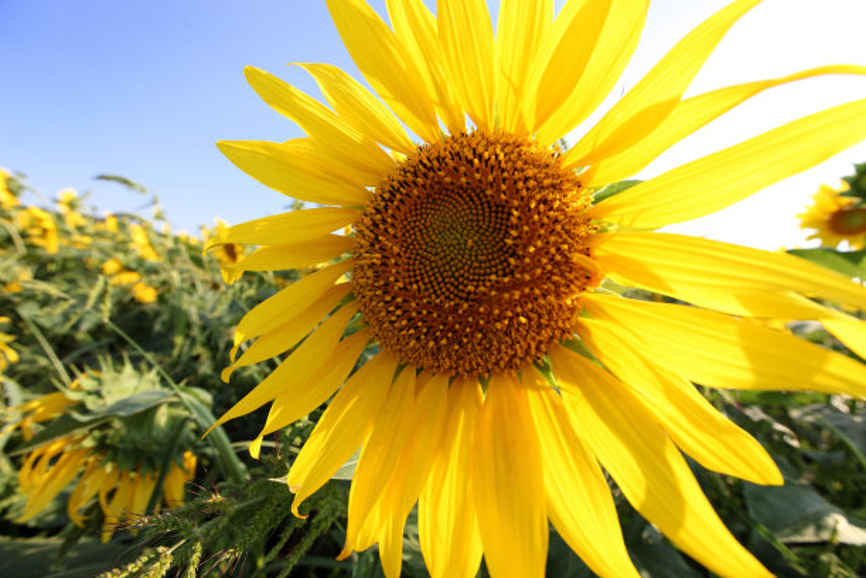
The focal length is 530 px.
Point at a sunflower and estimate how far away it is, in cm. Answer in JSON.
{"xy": [89, 471], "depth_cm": 46.2}
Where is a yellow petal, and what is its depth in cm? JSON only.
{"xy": [679, 407], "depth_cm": 23.2}
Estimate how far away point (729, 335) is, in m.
0.224
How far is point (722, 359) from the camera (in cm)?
22.3
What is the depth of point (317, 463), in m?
0.283
